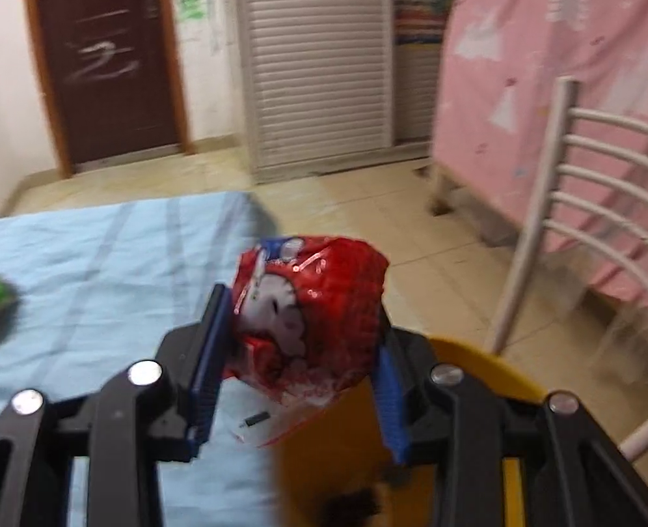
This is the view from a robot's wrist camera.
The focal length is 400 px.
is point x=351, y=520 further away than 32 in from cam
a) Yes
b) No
b)
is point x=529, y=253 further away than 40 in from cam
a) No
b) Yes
a)
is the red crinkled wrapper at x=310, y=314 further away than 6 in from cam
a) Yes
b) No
b)
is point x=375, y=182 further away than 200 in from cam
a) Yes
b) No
b)
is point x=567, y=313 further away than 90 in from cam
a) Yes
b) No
b)
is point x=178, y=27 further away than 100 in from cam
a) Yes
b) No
b)
